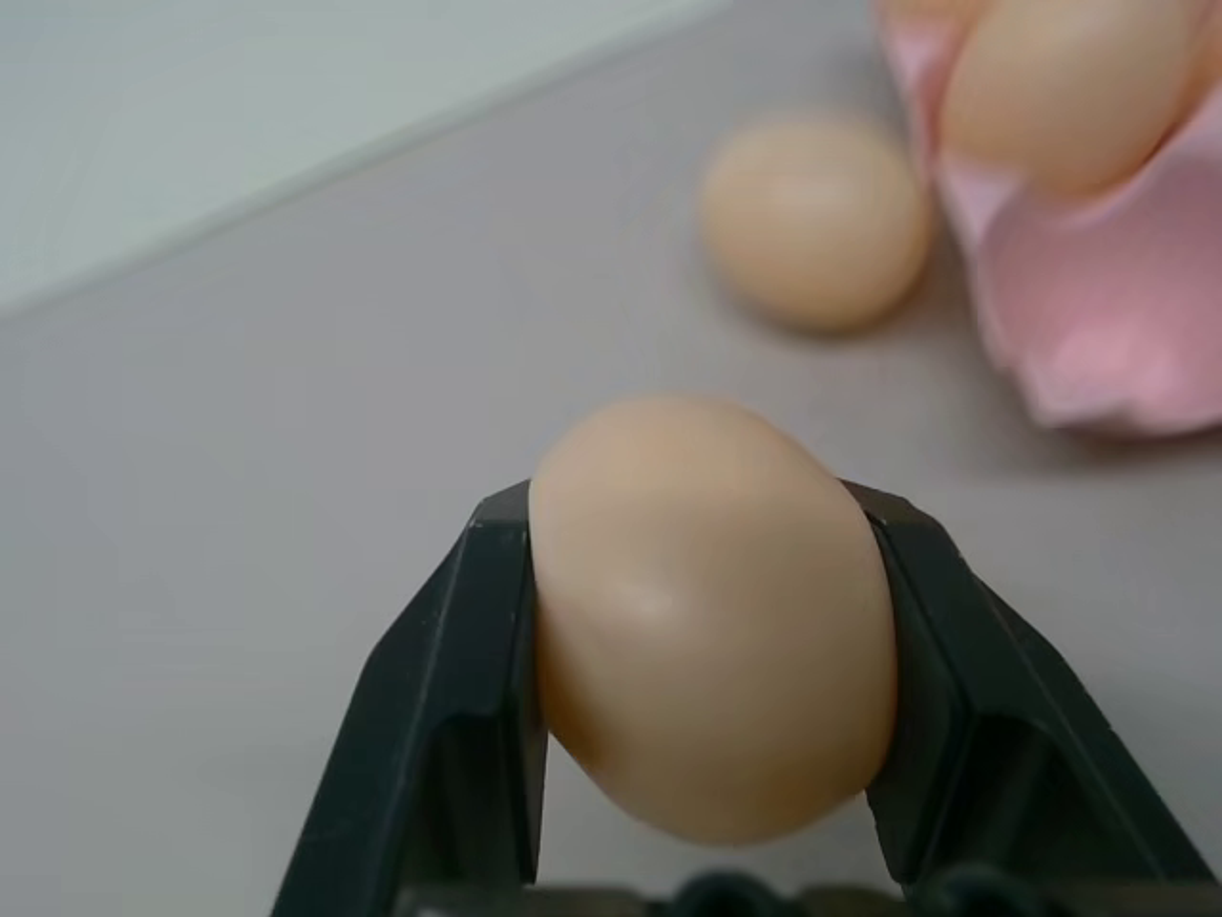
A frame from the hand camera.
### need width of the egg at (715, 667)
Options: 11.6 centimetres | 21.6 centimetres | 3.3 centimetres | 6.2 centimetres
3.3 centimetres

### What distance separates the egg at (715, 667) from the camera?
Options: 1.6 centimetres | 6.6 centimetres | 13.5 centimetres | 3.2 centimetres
6.6 centimetres

